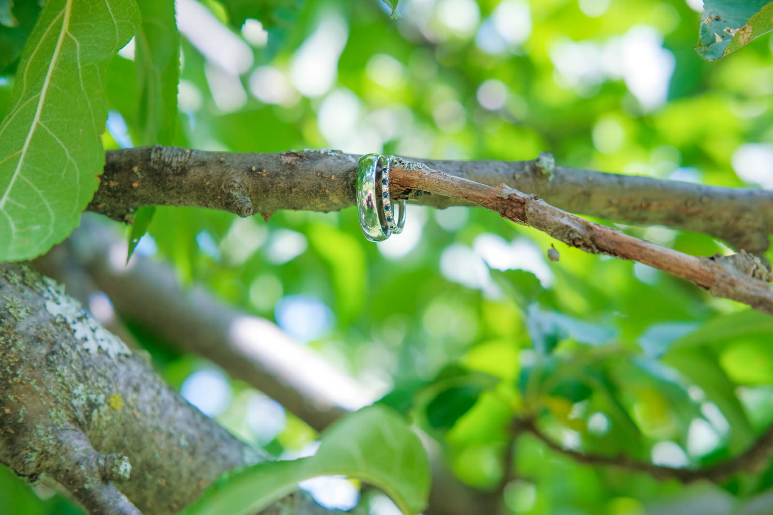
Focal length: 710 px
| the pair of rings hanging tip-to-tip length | 2 cm. |
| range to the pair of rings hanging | 17 cm. |
